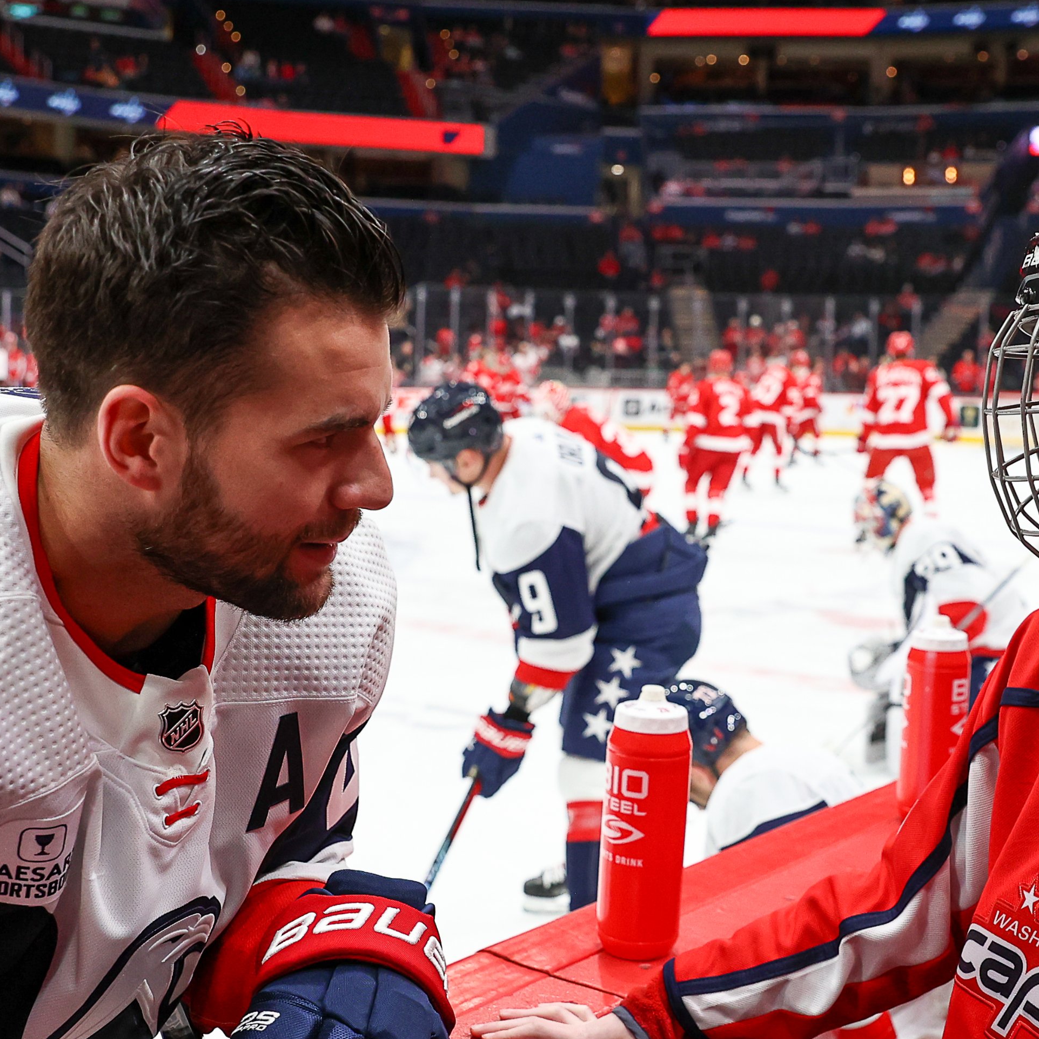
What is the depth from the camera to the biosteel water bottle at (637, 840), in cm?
164.1
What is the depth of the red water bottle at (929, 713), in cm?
228.3
